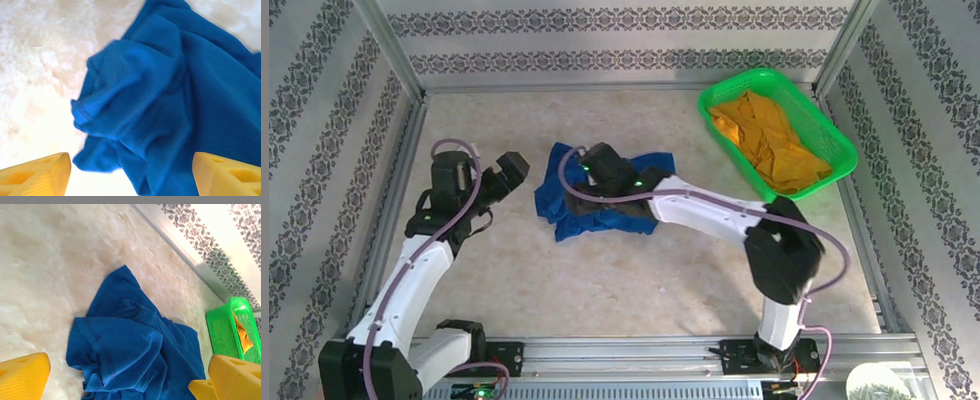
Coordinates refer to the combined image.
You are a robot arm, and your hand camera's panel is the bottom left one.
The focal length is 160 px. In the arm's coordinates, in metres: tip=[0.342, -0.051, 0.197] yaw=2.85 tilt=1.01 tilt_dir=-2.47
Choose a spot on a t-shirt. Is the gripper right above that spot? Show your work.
T-shirt: pixel (122, 355)
Spot straight below the gripper: (40, 358)
Gap right in the image ≈ 0.095 m
Gap up in the image ≈ 0.004 m
Image right, in the arm's axes = (cos(yaw), sin(yaw)) = (cos(2.85), sin(2.85)) = (-0.958, 0.287)
Image up, in the arm's axes = (-sin(yaw), cos(yaw)) = (-0.287, -0.958)
Move = gap right × image right + gap up × image up = 0.095 × (-0.958, 0.287) + 0.004 × (-0.287, -0.958) = (-0.092, 0.023) m
Target = tip + move = (0.342, -0.051) + (-0.092, 0.023) = (0.250, -0.028) m
Length of the move = √((-0.092)² + 0.023²) = 0.095 m
Lined up (within 0.02 m)? 0.095 ≥ 0.02, so no
